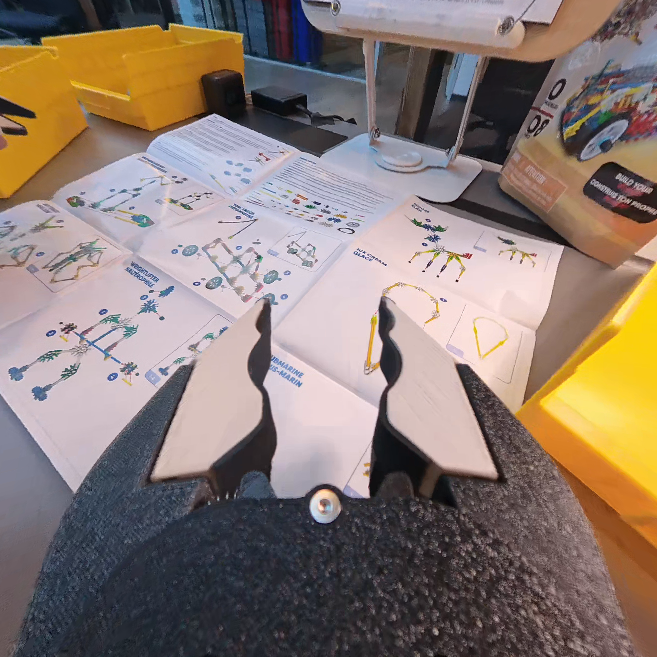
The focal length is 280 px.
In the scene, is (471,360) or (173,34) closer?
(471,360)

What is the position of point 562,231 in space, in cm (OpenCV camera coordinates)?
(27.4, -11.3, 32.2)

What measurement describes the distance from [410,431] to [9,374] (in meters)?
0.290

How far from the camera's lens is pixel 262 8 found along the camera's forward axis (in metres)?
3.792

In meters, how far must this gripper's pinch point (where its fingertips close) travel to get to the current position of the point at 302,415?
0.085

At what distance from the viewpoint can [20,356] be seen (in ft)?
0.703

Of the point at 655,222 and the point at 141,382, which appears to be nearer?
the point at 141,382

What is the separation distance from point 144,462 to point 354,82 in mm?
4543

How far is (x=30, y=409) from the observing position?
0.616 feet

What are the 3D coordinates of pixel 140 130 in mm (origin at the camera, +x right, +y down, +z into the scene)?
(-345, -362, 505)

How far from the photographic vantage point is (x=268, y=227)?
32.2 cm

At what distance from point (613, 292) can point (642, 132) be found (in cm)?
14.4

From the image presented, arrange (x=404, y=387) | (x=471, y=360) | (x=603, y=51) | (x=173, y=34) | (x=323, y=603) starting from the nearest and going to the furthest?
(x=323, y=603)
(x=404, y=387)
(x=471, y=360)
(x=603, y=51)
(x=173, y=34)

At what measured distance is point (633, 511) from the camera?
5.23 inches

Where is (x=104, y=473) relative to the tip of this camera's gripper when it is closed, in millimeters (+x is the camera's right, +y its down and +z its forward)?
(-49, 46, -92)

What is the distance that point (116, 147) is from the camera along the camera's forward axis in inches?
18.04

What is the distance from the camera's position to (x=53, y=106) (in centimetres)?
42.8

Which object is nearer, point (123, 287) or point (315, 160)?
point (123, 287)

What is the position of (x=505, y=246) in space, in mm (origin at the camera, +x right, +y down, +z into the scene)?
(201, -93, 313)

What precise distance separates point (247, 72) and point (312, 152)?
4458 millimetres

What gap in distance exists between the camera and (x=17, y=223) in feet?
1.038

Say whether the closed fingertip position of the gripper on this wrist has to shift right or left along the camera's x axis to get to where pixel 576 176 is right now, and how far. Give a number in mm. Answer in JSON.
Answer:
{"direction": "right", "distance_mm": 269}

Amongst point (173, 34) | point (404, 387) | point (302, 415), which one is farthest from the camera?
point (173, 34)

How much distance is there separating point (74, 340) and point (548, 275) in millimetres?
442

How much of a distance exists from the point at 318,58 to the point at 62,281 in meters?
5.342

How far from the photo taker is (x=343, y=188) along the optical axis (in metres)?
0.384

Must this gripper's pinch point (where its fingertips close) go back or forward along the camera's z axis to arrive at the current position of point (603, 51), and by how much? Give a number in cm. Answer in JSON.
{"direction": "forward", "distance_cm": 13.3}
